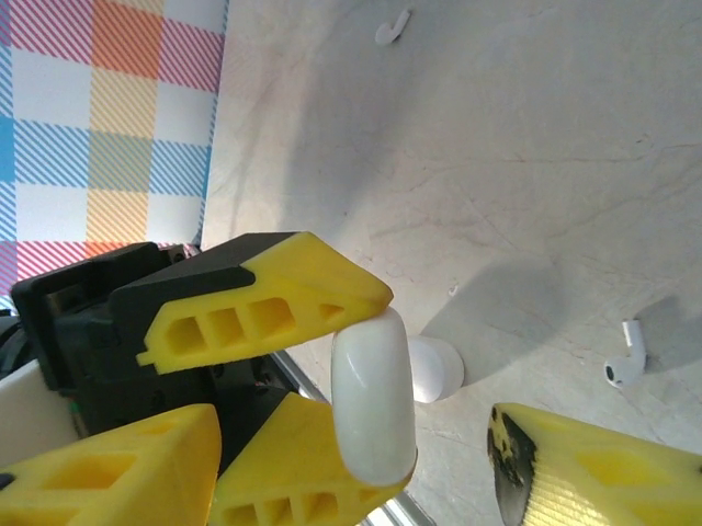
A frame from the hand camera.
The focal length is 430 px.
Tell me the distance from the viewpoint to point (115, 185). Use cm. Around 66.7 centimeters
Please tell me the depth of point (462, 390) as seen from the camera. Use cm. Around 28.2 centimeters
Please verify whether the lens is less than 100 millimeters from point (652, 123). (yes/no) No
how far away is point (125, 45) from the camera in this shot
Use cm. Around 60.6 centimeters
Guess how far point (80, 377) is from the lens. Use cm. Around 12.4 centimeters
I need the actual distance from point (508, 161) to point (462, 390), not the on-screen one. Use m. Around 0.148 meters
